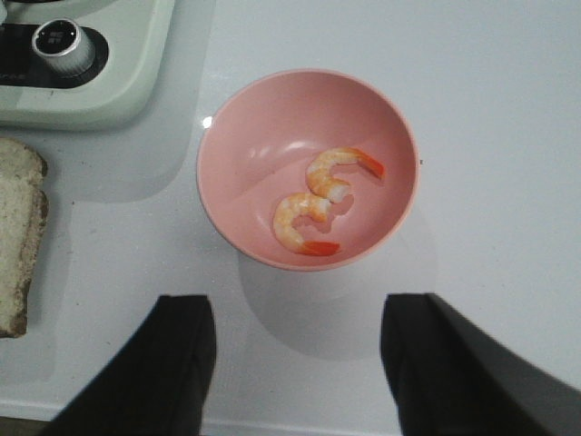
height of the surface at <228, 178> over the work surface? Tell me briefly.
The surface at <228, 178> is 3.8 cm above the work surface.

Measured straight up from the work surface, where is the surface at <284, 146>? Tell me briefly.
Relative to the work surface, the height of the surface at <284, 146> is 1.6 cm.

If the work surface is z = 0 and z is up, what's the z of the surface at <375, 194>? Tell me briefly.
Measured up from the work surface, the surface at <375, 194> is at 2.2 cm.

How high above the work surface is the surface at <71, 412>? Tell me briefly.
Measured up from the work surface, the surface at <71, 412> is at 22.8 cm.

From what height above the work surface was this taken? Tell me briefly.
The camera is 30.7 cm above the work surface.

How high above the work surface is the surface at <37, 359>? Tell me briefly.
Relative to the work surface, the height of the surface at <37, 359> is 0.0 cm.

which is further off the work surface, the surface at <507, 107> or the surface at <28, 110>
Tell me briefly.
Of the surface at <507, 107> and the surface at <28, 110>, the surface at <28, 110> is higher.

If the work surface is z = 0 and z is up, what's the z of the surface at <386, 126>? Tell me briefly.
The surface at <386, 126> is 4.9 cm above the work surface.

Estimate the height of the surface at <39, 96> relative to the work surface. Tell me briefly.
The surface at <39, 96> is 6.2 cm above the work surface.

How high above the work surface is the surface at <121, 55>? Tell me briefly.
The surface at <121, 55> is 6.3 cm above the work surface.

